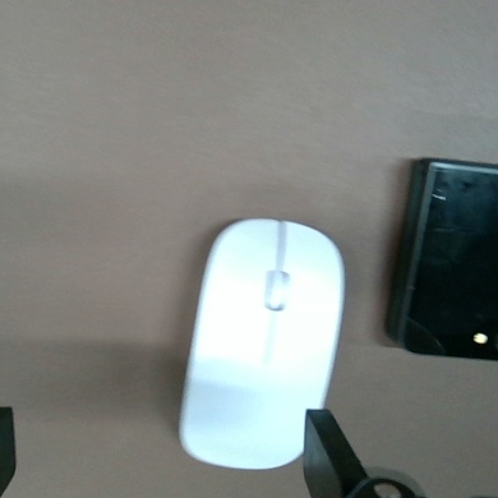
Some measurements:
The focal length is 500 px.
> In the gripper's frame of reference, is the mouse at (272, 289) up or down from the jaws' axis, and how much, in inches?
1.8 inches up
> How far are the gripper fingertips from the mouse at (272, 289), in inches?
about 2.7 inches
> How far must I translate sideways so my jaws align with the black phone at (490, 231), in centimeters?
13.4 centimeters to the right
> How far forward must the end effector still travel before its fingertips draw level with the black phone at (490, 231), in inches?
about 1.7 inches
